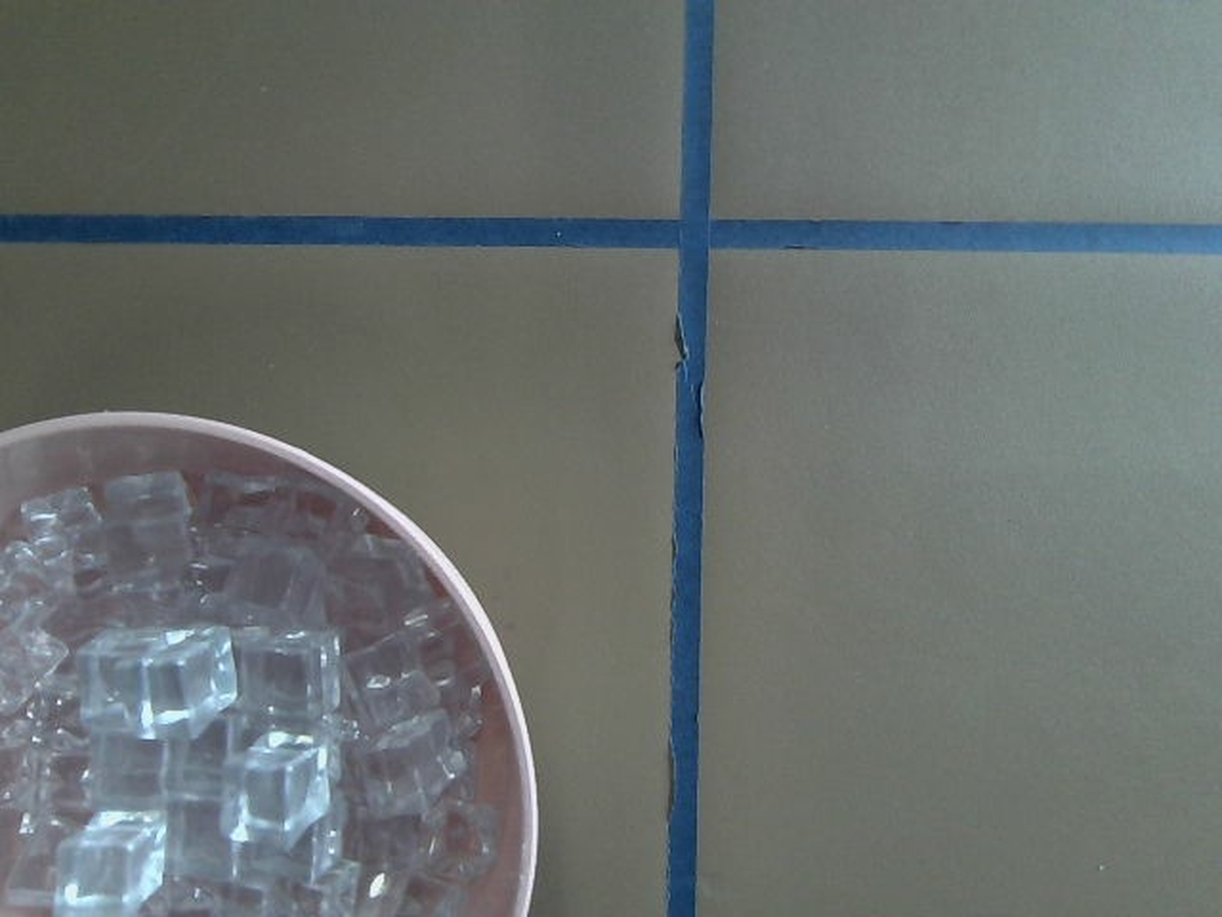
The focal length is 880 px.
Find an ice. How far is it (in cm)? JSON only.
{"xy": [155, 682], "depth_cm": 25.9}
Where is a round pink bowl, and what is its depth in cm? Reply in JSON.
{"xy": [48, 457], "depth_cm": 23.5}
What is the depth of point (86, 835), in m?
0.26
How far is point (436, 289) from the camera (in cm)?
31.4
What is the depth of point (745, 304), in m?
0.31
